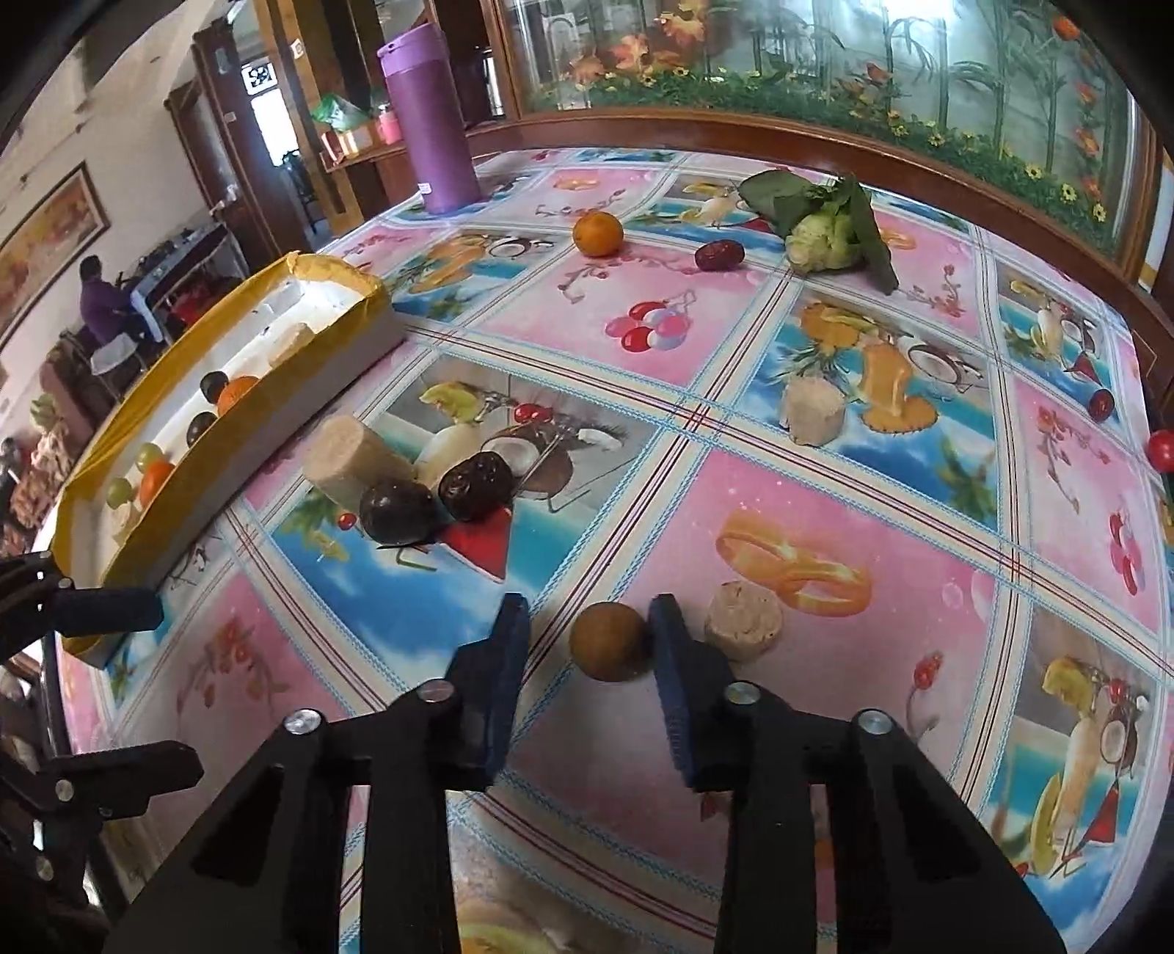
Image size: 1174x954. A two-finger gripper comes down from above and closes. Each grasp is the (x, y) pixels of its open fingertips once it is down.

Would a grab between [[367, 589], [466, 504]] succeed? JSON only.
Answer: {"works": false, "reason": "finger_hits_object"}

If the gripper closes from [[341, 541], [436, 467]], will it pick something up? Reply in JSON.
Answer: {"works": true}

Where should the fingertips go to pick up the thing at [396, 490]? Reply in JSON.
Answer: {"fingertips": [[373, 423], [420, 580]]}

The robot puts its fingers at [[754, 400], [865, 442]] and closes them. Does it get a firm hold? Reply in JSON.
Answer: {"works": true}

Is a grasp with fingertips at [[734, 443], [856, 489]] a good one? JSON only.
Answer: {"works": false, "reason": "misses"}

